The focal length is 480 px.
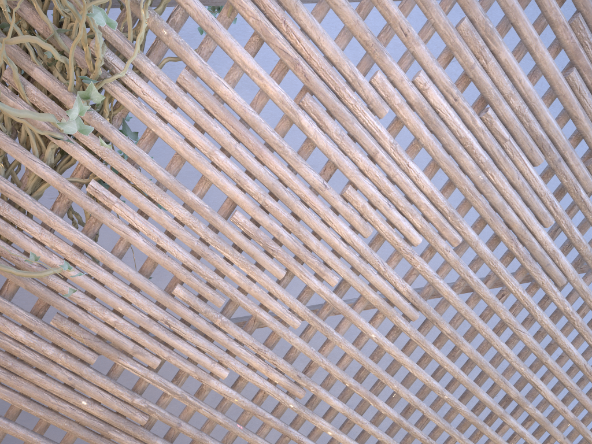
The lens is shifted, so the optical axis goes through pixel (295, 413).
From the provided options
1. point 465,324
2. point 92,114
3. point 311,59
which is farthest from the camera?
point 465,324

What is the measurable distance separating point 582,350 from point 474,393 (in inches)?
77.8

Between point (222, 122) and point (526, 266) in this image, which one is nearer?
point (222, 122)

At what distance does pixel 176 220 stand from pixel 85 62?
354 millimetres

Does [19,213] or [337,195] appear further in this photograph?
[337,195]

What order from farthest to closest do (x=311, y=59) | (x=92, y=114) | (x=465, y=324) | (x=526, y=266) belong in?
(x=465, y=324) → (x=526, y=266) → (x=311, y=59) → (x=92, y=114)

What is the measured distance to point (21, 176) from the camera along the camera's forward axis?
87.3 inches

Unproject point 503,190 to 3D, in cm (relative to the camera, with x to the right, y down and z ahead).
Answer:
(59, -64, 136)

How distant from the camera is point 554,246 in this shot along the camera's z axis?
1476 mm

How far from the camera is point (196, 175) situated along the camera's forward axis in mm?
2333

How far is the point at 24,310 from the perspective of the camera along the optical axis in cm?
116

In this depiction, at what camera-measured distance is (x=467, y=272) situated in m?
1.43

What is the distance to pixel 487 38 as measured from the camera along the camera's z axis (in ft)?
3.94

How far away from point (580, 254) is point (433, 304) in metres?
1.28

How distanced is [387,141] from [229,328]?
24.8 inches

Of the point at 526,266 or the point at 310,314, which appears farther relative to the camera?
the point at 526,266

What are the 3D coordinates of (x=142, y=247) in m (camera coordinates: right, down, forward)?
(-0.38, -0.40, 1.16)

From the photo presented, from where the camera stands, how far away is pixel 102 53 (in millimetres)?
995

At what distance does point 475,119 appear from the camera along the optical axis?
1.26 m

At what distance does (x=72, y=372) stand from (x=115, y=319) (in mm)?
187

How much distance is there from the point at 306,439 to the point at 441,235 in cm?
73

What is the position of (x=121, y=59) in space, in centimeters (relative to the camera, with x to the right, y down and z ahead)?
(-38, -77, 104)

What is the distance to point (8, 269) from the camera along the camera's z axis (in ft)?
3.53
